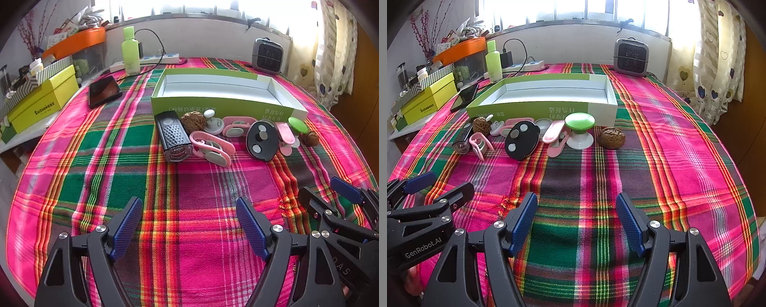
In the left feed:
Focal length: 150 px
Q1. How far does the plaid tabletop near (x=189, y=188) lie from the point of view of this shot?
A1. Roughly 13 centimetres.

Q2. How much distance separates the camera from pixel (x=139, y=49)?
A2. Roughly 37 centimetres.

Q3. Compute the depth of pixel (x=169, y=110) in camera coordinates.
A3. Roughly 18 centimetres.

